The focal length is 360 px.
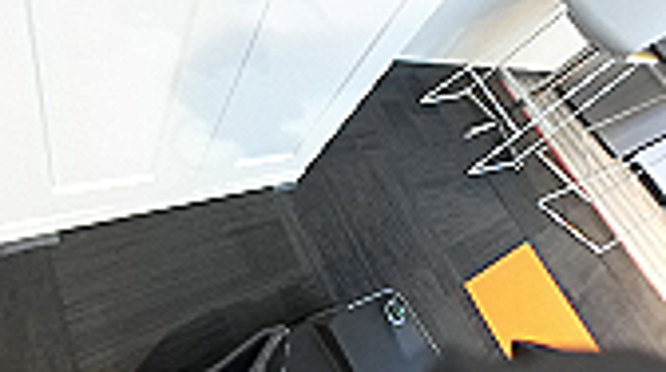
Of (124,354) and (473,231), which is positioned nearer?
(124,354)

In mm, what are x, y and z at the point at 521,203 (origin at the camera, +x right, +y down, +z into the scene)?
(1039, 42, 1908)

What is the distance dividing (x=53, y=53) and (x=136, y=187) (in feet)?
1.32

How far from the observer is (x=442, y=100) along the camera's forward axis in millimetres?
2053

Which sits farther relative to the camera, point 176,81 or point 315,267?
point 315,267

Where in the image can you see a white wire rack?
(517,128)

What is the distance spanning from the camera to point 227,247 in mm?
1022

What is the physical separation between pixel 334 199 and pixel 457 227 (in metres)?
0.61

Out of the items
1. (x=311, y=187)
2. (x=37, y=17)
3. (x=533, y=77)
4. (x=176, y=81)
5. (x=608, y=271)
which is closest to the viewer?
(x=37, y=17)

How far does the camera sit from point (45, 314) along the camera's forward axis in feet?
2.42

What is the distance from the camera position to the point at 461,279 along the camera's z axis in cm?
140.8

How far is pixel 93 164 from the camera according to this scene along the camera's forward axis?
68.0cm

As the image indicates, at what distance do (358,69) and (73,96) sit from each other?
56.1 centimetres

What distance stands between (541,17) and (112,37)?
2558 mm

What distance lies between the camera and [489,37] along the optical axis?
2.17 metres

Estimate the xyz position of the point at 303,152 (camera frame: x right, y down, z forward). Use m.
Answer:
(-0.075, -0.132, 1.075)

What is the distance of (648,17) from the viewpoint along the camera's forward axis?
123.4cm

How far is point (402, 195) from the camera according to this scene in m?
1.49
